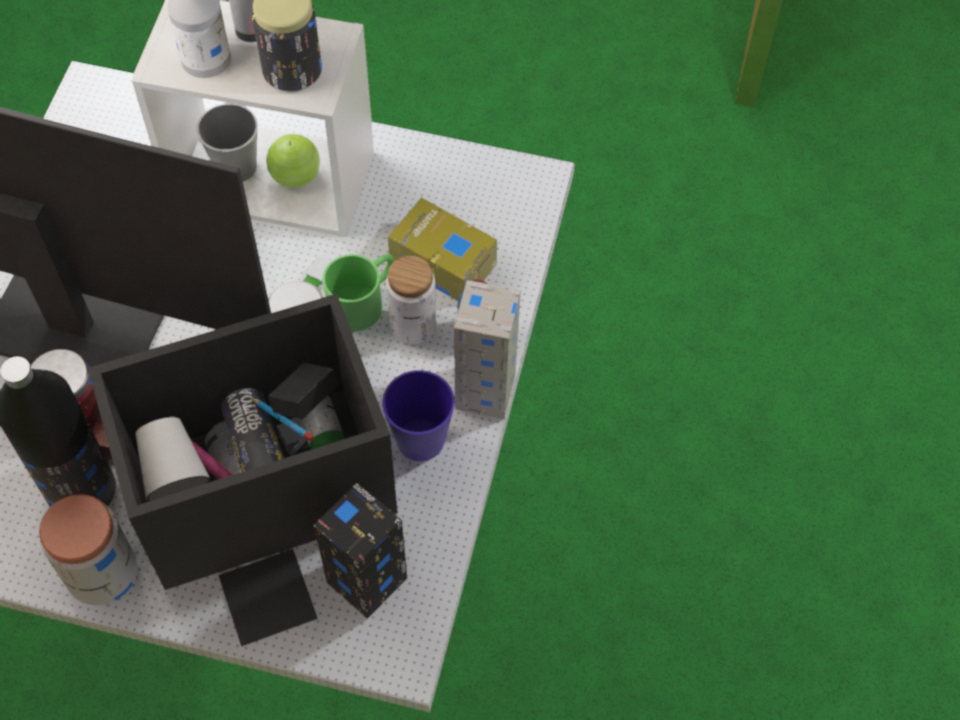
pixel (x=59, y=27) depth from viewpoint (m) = 3.36
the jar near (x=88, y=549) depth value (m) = 1.65
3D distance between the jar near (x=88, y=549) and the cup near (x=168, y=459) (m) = 0.13
